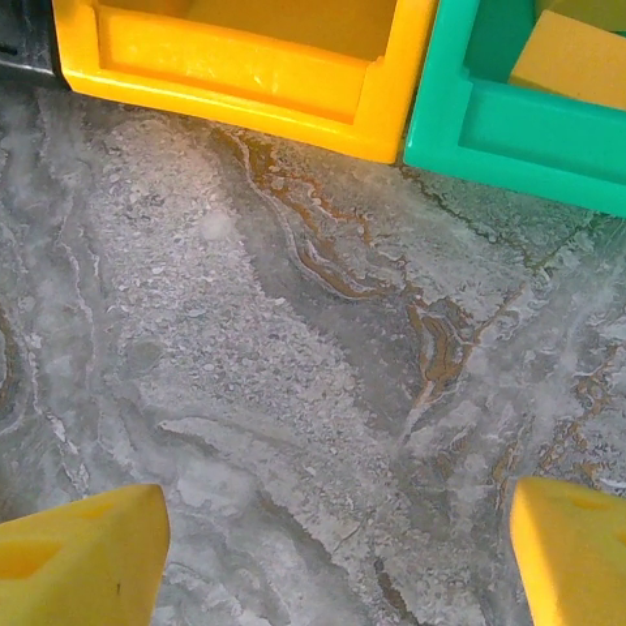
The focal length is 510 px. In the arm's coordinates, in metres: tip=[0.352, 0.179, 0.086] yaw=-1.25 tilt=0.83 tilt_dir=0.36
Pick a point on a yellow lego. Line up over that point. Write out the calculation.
Yellow lego: pixel (571, 59)
Going straight down, the gripper lands at: (349, 512)
Gap right in the picture ≈ 0.076 m
Gap up in the picture ≈ 0.135 m
Picture right, in the arm's axes = (cos(yaw), sin(yaw)) = (cos(-1.25), sin(-1.25)) = (0.315, -0.949)
Picture up, in the arm's axes = (-sin(yaw), cos(yaw)) = (0.949, 0.315)
Move = gap right × picture right + gap up × picture up = 0.076 × (0.315, -0.949) + 0.135 × (0.949, 0.315) = (0.152, -0.030) m
New position = tip + move = (0.352, 0.179) + (0.152, -0.030) = (0.504, 0.149) m
Distance to move = √(0.152² + (-0.030)²) = 0.155 m
Lined up already (within 0.02 m)? 0.155 ≥ 0.02, so no
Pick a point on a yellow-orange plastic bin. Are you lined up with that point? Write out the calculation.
Yellow-orange plastic bin: pixel (320, 72)
Going straight down, the gripper lands at: (349, 512)
Gap right in the picture ≈ -0.005 m
Gap up in the picture ≈ 0.126 m
Picture right, in the arm's axes = (cos(yaw), sin(yaw)) = (cos(-1.25), sin(-1.25)) = (0.315, -0.949)
Picture up, in the arm's axes = (-sin(yaw), cos(yaw)) = (0.949, 0.315)
Move = gap right × picture right + gap up × picture up = -0.005 × (0.315, -0.949) + 0.126 × (0.949, 0.315) = (0.118, 0.044) m
New position = tip + move = (0.352, 0.179) + (0.118, 0.044) = (0.470, 0.223) m
Distance to move = √(0.118² + 0.044²) = 0.126 m
Lined up (within 0.02 m)? 0.126 ≥ 0.02, so no
